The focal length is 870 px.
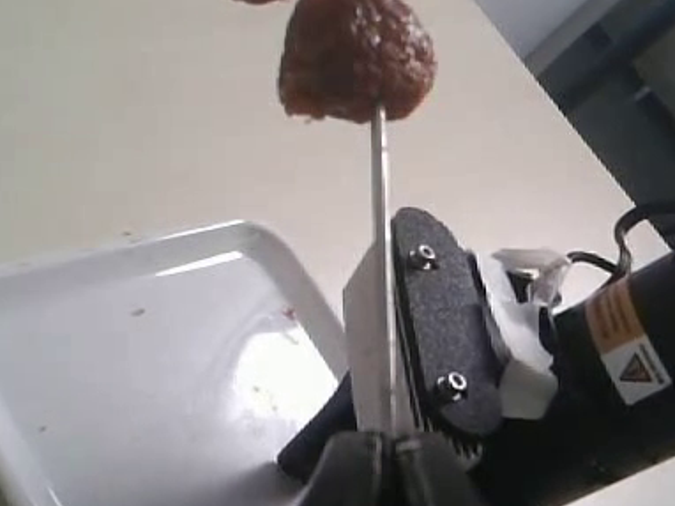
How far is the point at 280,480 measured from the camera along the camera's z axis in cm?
35.7

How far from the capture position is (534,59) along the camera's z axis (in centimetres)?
144.1

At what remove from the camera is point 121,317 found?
354 millimetres

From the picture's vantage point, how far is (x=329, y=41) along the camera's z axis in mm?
128

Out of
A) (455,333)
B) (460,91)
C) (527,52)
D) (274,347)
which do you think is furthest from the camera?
(527,52)

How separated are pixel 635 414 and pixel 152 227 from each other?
23.9 centimetres

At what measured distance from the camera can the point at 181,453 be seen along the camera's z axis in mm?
333

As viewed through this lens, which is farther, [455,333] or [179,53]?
[179,53]

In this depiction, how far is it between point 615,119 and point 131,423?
324.9cm

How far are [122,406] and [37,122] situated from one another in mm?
139

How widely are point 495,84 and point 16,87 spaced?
51.6cm

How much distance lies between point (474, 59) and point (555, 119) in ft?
0.380

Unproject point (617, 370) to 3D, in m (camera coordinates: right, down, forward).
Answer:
(0.078, 0.033, 0.238)

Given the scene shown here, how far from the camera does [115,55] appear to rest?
0.457 m

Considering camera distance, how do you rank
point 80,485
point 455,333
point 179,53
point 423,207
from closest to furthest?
point 455,333 → point 80,485 → point 179,53 → point 423,207

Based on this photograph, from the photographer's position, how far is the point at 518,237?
0.650 meters

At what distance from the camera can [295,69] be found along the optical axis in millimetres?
131

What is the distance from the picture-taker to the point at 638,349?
0.235m

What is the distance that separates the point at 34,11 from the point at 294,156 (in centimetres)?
15.6

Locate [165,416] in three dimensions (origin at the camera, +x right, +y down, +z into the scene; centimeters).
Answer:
(-6.6, 6.3, 33.9)

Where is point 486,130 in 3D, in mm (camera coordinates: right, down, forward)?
(127, -104, 733)

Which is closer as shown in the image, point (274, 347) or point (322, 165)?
point (274, 347)

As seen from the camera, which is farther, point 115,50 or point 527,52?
point 527,52
